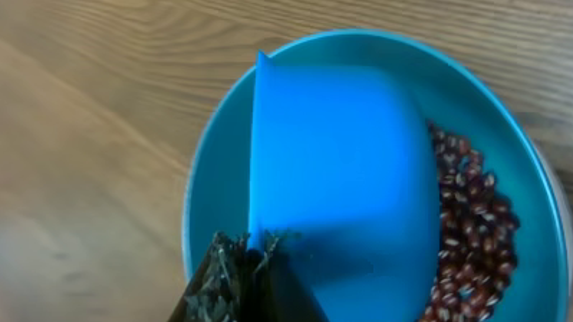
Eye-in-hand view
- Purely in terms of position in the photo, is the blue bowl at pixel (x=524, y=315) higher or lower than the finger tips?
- In the photo, the blue bowl at pixel (x=524, y=315) appears lower than the finger tips.
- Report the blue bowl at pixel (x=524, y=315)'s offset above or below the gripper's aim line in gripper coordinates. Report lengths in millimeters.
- It's 82 mm down.
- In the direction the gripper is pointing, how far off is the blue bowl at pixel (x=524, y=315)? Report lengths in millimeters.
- Estimated 57 mm.
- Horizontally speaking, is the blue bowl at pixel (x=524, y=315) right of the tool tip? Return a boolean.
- true
